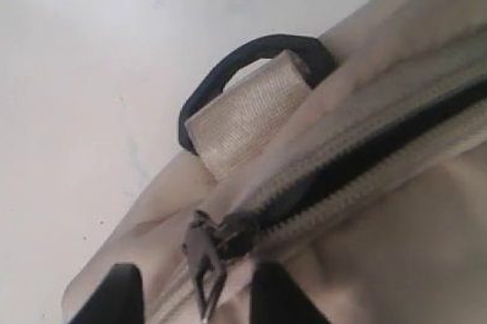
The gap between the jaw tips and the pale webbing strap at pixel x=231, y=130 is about 5.5cm.
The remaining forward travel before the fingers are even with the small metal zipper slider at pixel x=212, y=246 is 0.6cm.
